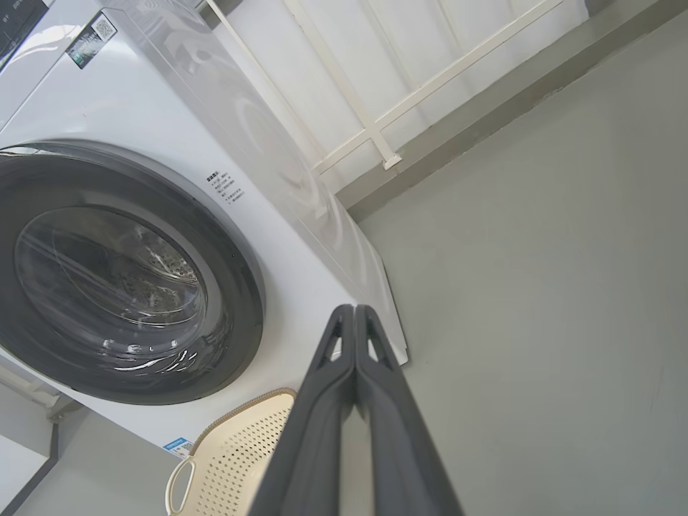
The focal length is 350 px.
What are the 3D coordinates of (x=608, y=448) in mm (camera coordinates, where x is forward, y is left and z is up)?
(393, -303, -219)

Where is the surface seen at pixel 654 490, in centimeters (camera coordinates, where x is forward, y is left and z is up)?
(34.2, -31.7, -23.7)

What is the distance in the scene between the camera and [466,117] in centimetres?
122.0

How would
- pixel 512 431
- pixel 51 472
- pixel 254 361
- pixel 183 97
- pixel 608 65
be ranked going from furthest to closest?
1. pixel 51 472
2. pixel 608 65
3. pixel 254 361
4. pixel 512 431
5. pixel 183 97

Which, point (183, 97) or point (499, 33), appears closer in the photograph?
point (183, 97)

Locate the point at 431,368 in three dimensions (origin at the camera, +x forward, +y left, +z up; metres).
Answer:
(0.631, -0.156, -0.199)

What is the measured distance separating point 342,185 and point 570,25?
93.8 cm

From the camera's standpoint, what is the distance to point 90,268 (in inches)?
22.03

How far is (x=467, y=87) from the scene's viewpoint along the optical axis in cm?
122.3

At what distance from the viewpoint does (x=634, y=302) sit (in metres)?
0.492

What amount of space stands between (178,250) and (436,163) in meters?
0.997

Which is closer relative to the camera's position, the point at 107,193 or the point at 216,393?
the point at 107,193

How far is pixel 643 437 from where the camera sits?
0.381m

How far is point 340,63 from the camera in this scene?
3.624 ft

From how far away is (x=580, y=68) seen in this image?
1.096 metres

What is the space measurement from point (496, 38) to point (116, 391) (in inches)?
52.80

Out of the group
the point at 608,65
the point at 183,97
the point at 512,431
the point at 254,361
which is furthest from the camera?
the point at 608,65

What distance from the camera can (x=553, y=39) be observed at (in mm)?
1168

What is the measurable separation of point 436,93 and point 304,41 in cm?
48.8

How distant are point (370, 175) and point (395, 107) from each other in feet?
0.791

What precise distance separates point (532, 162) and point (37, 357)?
1.126m

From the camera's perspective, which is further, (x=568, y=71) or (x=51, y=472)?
(x=51, y=472)

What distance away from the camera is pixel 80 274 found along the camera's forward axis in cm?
56.7
